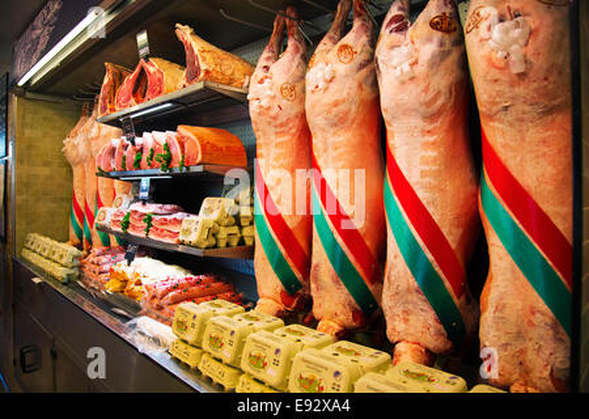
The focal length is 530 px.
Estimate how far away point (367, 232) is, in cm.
150.9
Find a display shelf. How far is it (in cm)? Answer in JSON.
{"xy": [182, 248], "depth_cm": 193.8}
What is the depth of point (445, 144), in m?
1.32
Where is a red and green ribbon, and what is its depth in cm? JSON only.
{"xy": [528, 235], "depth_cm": 117.2}
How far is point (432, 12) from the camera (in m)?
1.32
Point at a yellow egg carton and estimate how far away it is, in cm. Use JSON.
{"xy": [234, 334], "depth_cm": 139.6}
